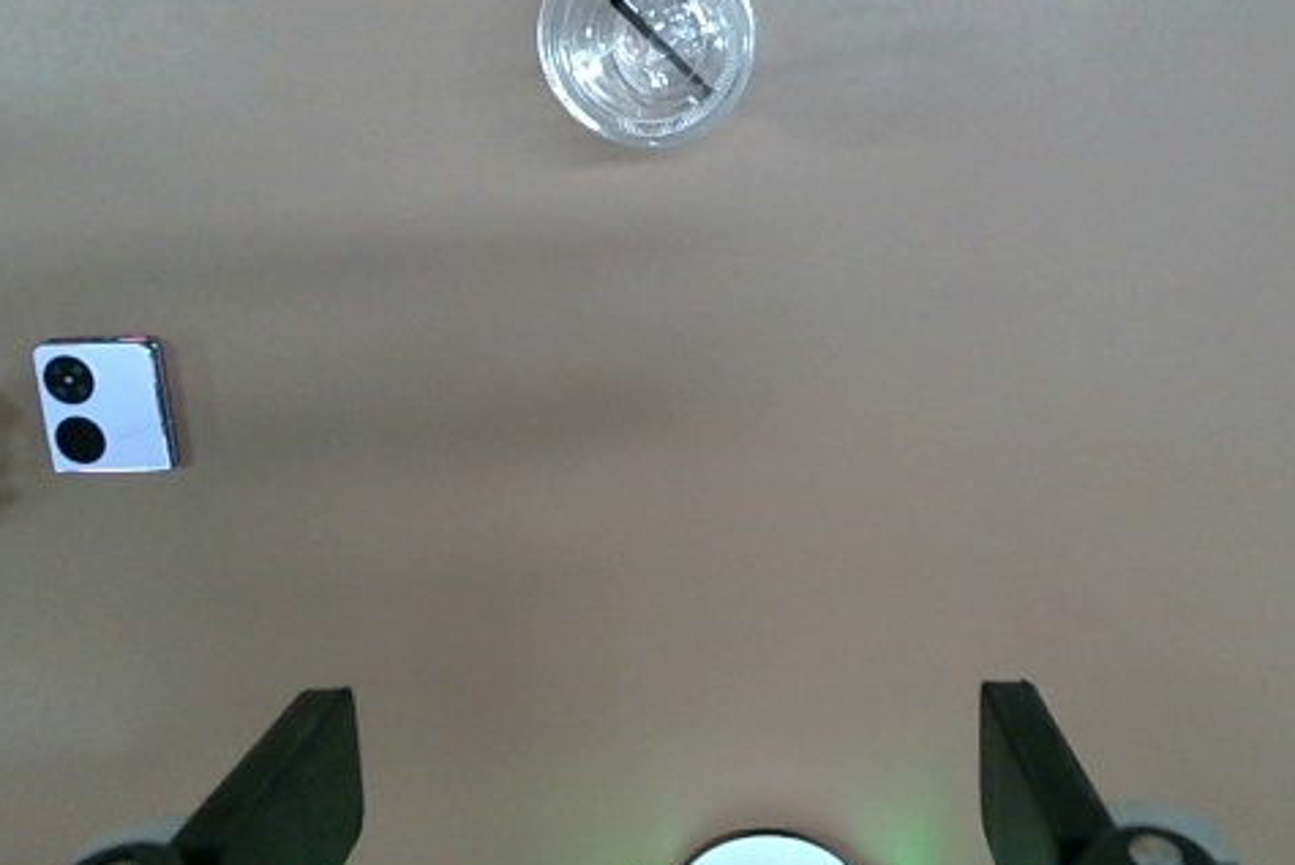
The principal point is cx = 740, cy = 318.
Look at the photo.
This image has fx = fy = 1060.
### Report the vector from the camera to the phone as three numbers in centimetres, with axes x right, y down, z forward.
(-39.4, 4.0, 64.5)

